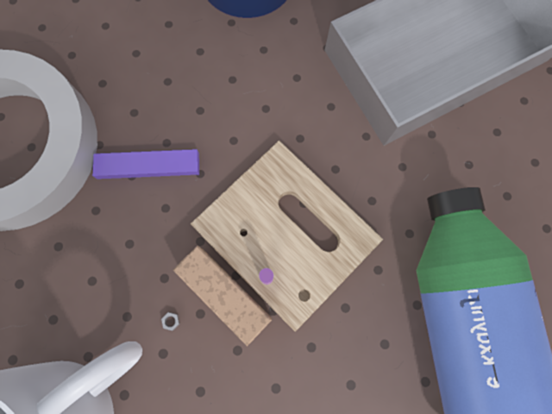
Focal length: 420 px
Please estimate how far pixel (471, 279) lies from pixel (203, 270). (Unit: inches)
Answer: 6
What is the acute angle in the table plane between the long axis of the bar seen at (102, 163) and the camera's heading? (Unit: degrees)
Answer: 84
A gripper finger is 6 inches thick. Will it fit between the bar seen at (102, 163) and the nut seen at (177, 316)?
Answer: no
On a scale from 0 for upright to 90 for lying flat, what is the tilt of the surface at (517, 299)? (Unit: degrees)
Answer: 77
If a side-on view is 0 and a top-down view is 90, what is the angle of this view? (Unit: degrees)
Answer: 78
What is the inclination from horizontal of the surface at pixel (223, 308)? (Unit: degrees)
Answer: 0
